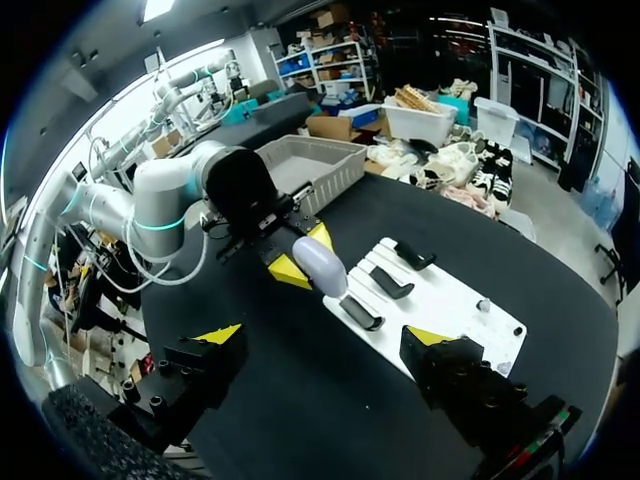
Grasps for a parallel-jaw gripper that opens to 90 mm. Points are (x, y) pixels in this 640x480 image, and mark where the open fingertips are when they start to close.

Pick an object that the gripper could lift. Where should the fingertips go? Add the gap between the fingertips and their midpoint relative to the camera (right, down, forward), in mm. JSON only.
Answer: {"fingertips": [[381, 299], [398, 278]], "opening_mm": 41, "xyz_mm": [95, 54, 292]}

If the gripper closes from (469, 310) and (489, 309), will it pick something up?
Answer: Yes

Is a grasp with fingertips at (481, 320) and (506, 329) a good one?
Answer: No

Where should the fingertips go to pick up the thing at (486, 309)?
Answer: [[466, 305], [493, 314]]

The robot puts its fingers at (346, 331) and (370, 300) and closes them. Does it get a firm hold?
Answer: Yes

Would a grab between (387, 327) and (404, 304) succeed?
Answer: No

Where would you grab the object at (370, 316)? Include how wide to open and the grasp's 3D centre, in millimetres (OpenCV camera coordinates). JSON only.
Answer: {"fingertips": [[351, 329], [372, 307]], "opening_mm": 42, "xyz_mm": [52, 92, 275]}

